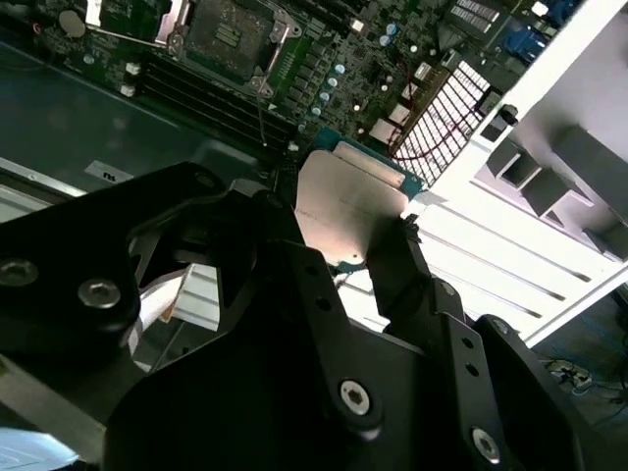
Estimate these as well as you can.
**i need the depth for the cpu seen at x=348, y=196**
About 0.143 m from the camera.

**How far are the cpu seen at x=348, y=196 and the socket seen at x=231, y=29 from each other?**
Close to 0.237 m.

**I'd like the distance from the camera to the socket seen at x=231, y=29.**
It's about 0.309 m away.

